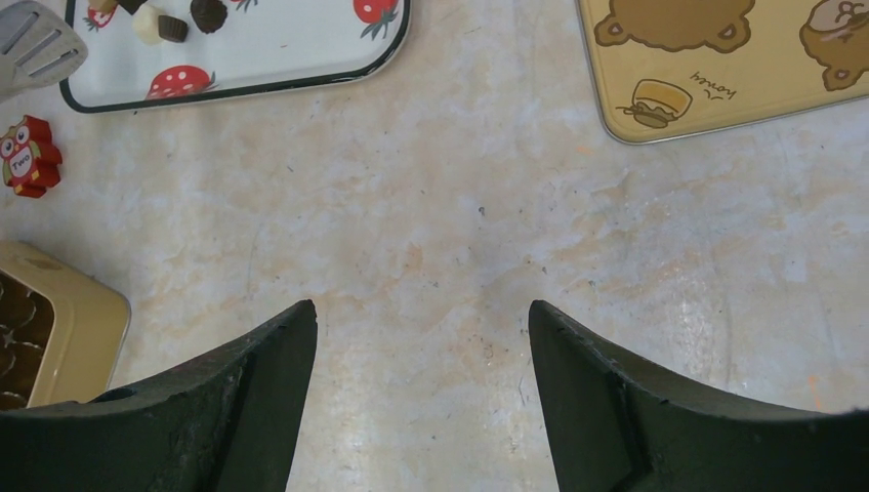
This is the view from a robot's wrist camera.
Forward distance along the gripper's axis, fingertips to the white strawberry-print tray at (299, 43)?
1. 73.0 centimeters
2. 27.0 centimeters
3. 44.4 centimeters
2
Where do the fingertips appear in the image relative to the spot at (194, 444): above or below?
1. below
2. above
2
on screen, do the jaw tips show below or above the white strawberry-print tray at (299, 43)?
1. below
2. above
1
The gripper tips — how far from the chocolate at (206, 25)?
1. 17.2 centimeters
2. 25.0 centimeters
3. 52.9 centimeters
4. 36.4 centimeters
4
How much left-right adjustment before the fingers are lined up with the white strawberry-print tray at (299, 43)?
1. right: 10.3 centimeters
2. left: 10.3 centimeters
2
